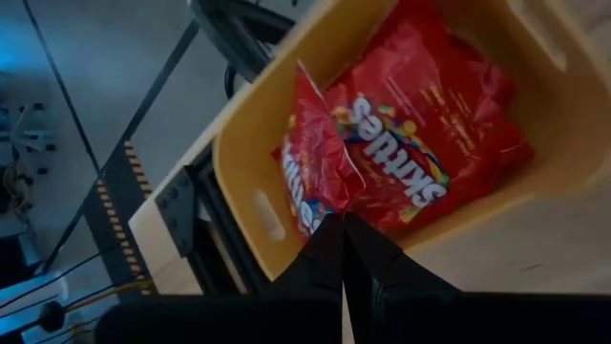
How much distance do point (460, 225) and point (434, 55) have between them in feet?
0.229

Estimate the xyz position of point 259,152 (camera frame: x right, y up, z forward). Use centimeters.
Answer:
(-2.8, 1.3, 17.7)

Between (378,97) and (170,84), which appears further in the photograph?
(170,84)

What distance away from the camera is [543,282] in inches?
5.69

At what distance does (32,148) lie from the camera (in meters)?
2.830

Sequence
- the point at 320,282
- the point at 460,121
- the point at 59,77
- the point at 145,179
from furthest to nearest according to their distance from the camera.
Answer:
the point at 59,77 > the point at 145,179 > the point at 460,121 > the point at 320,282

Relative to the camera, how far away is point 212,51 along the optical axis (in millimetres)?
1404

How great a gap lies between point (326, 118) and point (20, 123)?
3.741 meters

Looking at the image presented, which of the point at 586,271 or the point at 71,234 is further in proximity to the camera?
the point at 71,234

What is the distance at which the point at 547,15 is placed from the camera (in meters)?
0.106

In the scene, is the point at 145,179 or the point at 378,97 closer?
the point at 378,97

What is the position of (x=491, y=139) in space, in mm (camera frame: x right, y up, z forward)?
(74, 14, 123)

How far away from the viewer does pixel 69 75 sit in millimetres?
2266

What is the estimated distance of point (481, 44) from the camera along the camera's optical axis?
0.141 meters

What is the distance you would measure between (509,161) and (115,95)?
7.495ft

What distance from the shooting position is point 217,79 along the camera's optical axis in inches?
55.57

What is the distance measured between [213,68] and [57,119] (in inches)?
76.11

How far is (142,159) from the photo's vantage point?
1870mm

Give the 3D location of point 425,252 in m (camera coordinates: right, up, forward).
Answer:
(0.066, -0.044, 0.173)

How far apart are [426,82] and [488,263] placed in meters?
0.099

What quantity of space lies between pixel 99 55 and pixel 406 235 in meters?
2.433

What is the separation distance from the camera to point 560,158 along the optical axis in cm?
12.2

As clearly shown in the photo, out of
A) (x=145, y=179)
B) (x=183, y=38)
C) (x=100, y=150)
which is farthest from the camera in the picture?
(x=100, y=150)
